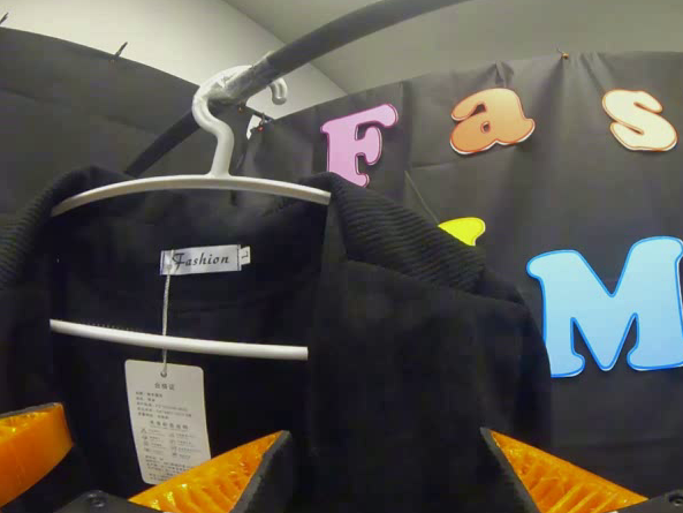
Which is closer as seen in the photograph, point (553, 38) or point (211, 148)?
point (211, 148)

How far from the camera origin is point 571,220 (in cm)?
67.7

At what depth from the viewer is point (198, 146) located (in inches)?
47.73

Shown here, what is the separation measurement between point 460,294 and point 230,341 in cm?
12.1

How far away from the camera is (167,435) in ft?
0.557

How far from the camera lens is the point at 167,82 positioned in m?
1.094

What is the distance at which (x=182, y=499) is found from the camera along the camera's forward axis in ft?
0.261

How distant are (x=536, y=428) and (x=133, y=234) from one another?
266 millimetres

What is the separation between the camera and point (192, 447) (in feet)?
0.558

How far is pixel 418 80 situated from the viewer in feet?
3.555

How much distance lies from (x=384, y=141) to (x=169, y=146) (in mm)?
854

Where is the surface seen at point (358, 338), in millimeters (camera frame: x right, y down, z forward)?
(7, 39, 151)

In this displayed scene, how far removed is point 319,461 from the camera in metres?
0.132

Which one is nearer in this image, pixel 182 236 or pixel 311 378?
pixel 311 378

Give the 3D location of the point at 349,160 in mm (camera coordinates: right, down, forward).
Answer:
(19, -321, 1060)

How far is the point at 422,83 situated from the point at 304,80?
5.052ft

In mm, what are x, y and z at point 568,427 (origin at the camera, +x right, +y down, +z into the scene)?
(423, 365, 532)

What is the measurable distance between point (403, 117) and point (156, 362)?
105.7 cm

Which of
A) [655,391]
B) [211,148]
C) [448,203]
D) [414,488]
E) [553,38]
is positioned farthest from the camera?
[553,38]

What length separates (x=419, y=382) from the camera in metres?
0.150

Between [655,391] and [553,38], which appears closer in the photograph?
[655,391]

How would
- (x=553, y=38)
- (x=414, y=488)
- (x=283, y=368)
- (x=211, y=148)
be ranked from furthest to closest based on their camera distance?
(x=553, y=38) > (x=211, y=148) > (x=283, y=368) > (x=414, y=488)

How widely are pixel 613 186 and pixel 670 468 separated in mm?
702
